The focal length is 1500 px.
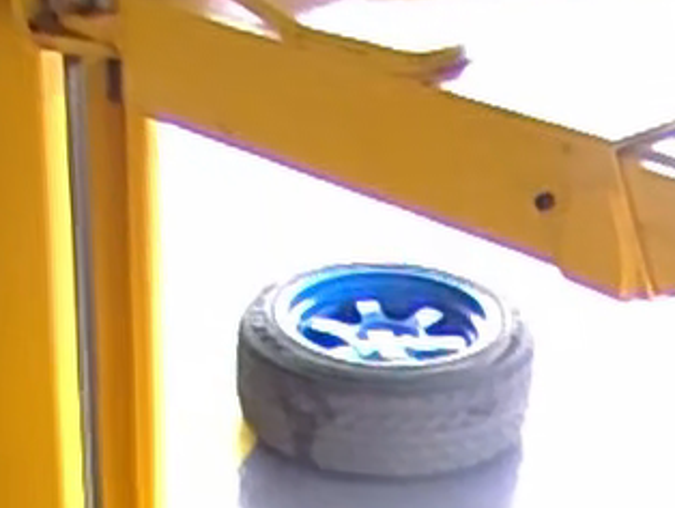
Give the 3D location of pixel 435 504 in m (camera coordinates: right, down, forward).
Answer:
(0.167, 0.426, 2.543)

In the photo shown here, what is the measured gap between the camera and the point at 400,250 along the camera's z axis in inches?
109.27

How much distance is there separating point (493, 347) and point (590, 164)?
65.12 inches

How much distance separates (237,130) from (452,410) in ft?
4.35

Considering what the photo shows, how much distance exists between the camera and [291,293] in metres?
2.73

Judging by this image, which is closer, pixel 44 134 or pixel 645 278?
pixel 645 278

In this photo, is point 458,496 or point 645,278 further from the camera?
point 458,496

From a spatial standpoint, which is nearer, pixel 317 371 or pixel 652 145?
pixel 652 145

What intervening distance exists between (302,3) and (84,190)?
44.8cm

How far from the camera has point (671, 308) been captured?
90.78 inches

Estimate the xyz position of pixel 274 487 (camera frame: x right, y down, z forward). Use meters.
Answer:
(-0.110, 0.404, 2.592)

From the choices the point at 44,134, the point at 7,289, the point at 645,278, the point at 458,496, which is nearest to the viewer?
the point at 645,278

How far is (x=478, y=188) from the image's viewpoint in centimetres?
105.7

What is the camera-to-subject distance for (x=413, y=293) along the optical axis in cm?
268.5

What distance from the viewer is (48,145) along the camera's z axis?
4.707 feet

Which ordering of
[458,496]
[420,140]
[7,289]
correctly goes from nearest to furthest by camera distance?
[420,140]
[7,289]
[458,496]

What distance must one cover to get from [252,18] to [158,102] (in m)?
0.18

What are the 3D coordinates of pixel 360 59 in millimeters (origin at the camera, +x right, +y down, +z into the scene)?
(17, -142, 1108)

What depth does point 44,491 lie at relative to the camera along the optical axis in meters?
1.66

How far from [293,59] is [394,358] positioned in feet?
5.02

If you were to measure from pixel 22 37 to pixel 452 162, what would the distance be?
50.0cm

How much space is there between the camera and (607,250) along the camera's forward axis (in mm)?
935

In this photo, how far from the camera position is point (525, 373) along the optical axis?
2.55 meters
